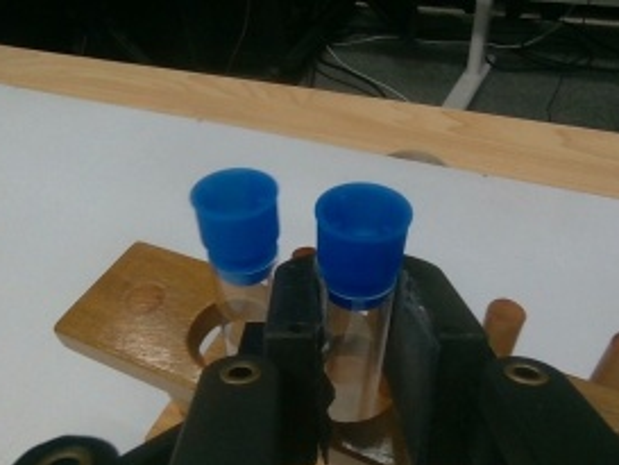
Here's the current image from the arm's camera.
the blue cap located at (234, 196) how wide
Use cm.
Approximately 1.4 cm

